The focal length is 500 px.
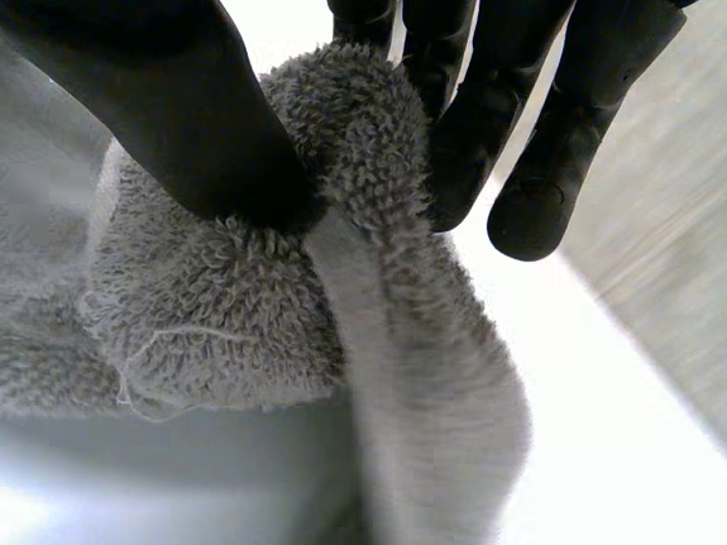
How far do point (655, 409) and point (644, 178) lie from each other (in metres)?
0.25

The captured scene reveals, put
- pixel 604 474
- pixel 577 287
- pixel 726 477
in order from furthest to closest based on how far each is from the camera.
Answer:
pixel 577 287 > pixel 726 477 > pixel 604 474

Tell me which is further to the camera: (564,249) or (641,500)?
(564,249)

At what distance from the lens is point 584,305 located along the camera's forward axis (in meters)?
0.55

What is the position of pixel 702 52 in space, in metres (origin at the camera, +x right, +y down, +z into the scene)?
(0.355, -0.231, 0.507)

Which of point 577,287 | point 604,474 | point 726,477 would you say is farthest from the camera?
point 577,287

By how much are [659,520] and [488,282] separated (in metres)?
0.21

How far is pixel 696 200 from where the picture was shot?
51.1cm

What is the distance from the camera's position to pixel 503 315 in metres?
0.42

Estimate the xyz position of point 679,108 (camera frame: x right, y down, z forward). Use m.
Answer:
(0.339, -0.176, 0.522)

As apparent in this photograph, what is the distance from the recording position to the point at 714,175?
0.50 m

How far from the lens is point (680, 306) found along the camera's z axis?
0.52m

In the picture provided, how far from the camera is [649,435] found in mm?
424

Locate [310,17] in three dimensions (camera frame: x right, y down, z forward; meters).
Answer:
(-0.082, -0.396, 0.759)

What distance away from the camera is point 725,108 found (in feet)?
1.61

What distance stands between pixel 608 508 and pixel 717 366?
10.57 inches

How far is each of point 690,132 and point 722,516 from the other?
1.208 ft

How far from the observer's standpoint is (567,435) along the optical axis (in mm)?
355

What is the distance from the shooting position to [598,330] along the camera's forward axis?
0.52 meters

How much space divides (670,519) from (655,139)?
0.39 meters

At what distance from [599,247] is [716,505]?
0.929 ft

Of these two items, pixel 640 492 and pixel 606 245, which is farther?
pixel 606 245

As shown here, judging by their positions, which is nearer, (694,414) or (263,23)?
(694,414)
